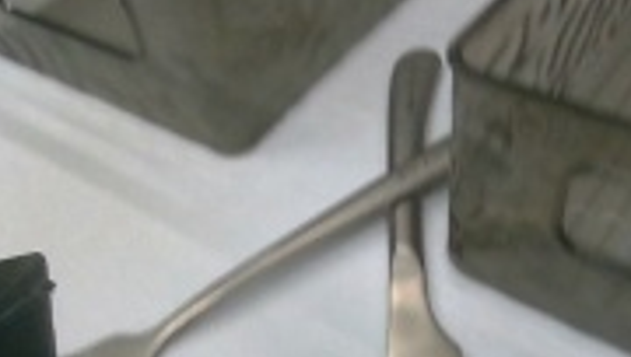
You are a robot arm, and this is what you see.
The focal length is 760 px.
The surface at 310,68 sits 0.295 m from the camera.
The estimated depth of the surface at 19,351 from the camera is 0.075 m.
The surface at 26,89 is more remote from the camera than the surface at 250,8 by 0.074 m.
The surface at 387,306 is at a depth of 0.226 m.
